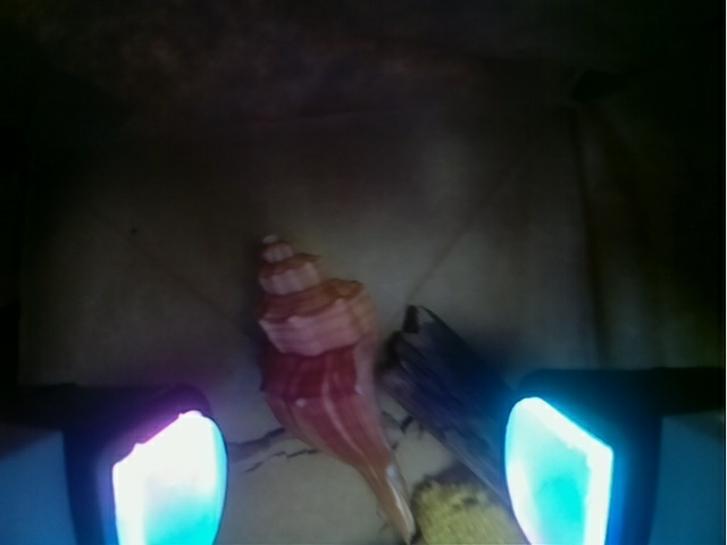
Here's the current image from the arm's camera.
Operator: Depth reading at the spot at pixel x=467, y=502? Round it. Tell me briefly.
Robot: Maybe 9 centimetres.
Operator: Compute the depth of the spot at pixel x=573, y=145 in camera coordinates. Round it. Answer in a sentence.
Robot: The spot at pixel x=573, y=145 sits about 10 centimetres away.
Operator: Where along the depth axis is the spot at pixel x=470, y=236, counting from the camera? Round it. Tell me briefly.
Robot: 10 centimetres, roughly.
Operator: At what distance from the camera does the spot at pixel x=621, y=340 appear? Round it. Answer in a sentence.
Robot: The depth is 10 centimetres.
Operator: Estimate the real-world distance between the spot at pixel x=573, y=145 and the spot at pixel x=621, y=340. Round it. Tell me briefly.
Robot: About 6 centimetres, straight-line.
